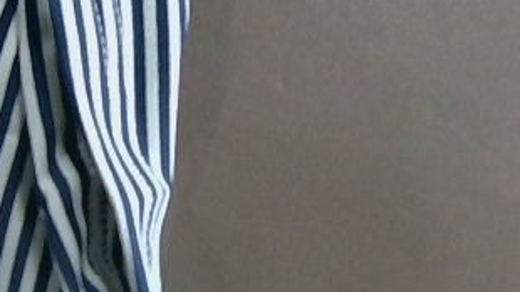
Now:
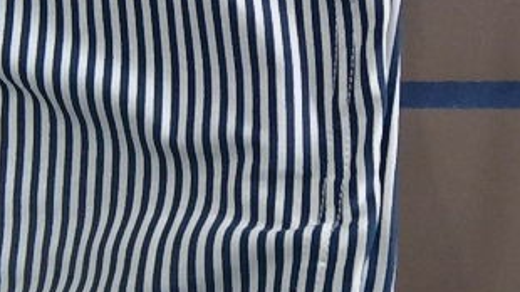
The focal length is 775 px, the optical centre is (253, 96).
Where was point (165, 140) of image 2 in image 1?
out of view
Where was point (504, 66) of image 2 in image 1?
out of view
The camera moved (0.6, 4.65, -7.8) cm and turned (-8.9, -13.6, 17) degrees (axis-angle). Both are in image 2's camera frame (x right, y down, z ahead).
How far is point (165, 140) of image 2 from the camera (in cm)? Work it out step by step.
In image 1: out of view, so can't triangulate
Depth ≈ 28.2 cm
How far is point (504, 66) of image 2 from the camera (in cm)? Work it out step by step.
In image 1: out of view, so can't triangulate
Depth ≈ 27.6 cm
